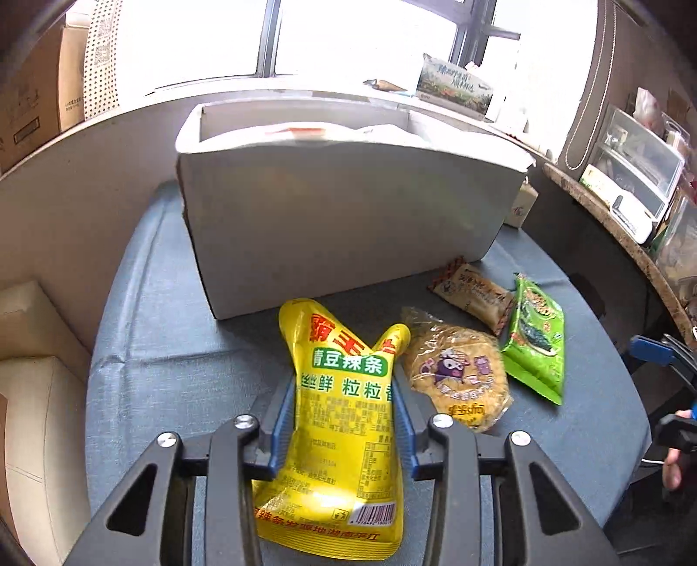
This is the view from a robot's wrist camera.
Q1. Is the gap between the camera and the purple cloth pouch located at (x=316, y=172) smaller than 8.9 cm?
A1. no purple cloth pouch visible

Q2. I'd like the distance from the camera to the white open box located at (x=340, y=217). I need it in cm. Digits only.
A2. 15.5

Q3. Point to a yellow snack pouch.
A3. (x=340, y=439)

